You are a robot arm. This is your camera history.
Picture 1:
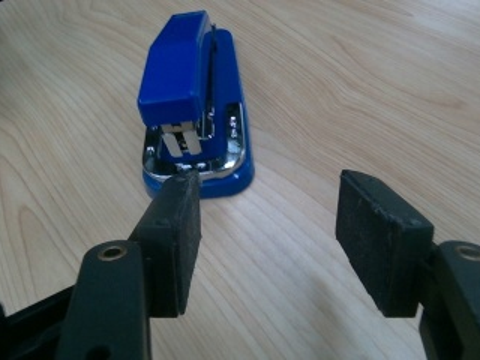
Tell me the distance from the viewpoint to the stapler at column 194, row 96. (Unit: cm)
12.6 cm
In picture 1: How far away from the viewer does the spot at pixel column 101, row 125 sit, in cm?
20.7 cm
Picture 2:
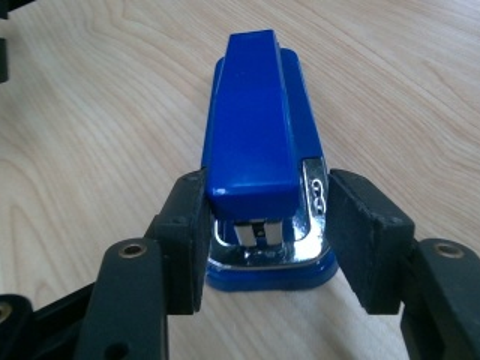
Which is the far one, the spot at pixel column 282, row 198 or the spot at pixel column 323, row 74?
The spot at pixel column 323, row 74
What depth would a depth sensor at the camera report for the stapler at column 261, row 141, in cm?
8.3 cm
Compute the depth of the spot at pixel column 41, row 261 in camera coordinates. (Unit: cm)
14.7 cm
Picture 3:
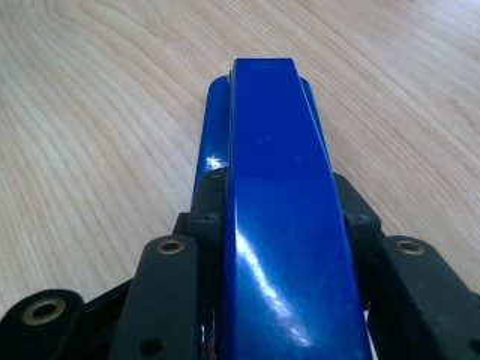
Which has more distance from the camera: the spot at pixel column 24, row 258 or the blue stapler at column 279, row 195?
The spot at pixel column 24, row 258
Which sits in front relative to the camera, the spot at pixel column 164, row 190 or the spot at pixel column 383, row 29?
The spot at pixel column 164, row 190
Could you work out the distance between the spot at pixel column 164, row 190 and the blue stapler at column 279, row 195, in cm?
7.2 cm
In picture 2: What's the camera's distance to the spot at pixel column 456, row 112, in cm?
16.1 cm
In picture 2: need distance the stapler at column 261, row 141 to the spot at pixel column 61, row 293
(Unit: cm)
11.3 cm
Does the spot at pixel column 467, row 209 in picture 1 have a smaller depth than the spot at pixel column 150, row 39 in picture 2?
Yes
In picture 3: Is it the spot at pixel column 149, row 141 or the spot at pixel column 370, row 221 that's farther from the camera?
The spot at pixel column 149, row 141
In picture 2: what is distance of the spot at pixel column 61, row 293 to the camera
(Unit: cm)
13.7 cm
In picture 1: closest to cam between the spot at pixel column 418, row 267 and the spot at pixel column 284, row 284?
The spot at pixel column 418, row 267
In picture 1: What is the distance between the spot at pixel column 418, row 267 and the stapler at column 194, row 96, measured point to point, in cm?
9.4 cm
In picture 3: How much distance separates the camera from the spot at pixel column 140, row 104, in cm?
16.1 cm
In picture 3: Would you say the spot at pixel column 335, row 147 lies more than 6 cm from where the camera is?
Yes
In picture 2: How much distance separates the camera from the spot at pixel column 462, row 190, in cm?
13.8 cm
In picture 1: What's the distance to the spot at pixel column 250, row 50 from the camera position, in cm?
23.3 cm
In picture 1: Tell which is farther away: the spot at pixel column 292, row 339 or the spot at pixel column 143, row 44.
The spot at pixel column 143, row 44
